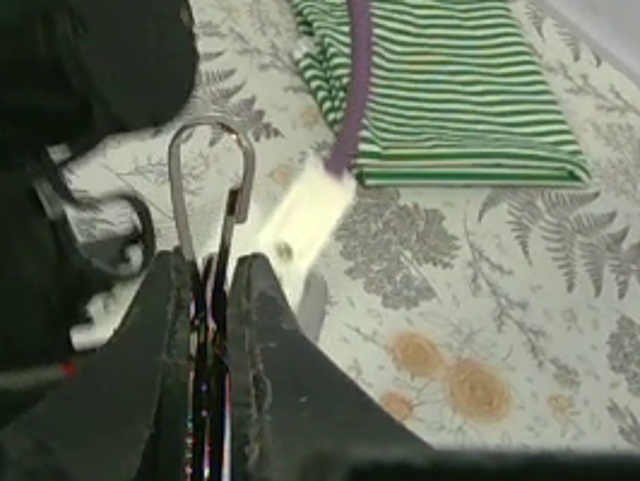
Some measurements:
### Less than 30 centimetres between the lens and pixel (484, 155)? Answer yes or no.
no

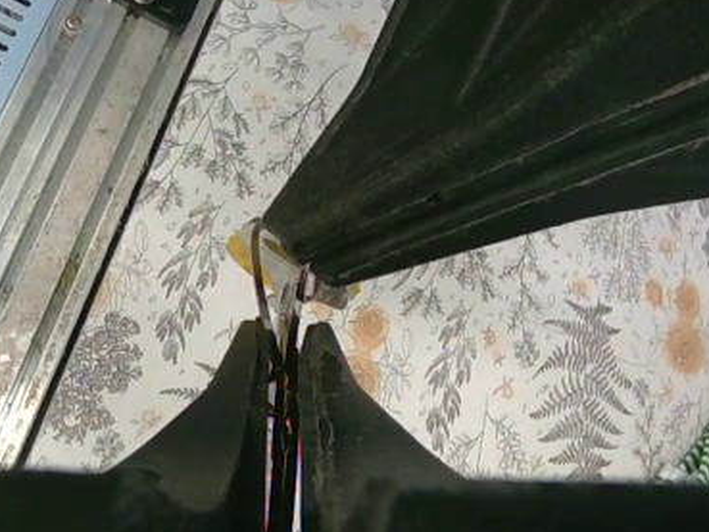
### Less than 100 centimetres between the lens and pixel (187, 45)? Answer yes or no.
yes

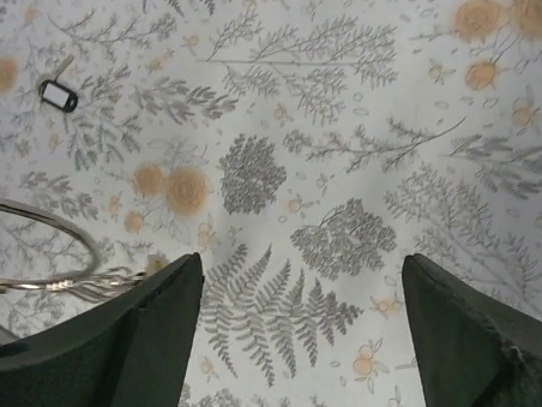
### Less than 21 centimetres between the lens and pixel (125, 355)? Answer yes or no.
yes

